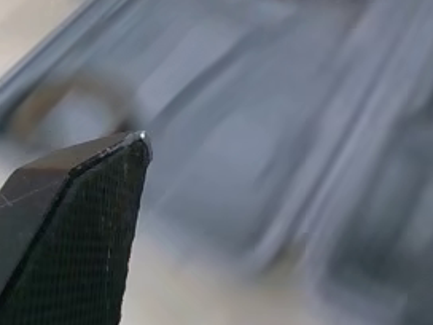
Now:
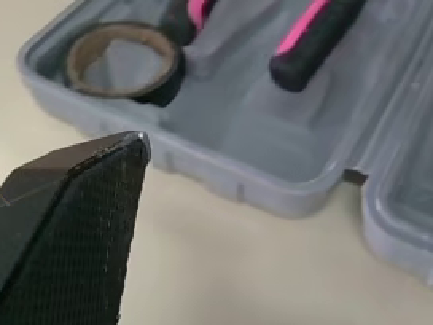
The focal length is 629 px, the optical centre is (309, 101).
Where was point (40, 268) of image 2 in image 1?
on the gripper
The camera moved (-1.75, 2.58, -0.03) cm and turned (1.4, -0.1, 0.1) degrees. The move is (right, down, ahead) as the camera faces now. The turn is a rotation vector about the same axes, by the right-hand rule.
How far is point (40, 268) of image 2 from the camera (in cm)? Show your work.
In image 1: it moves with the camera, so can't triangulate
Estimated depth ≈ 6.5 cm
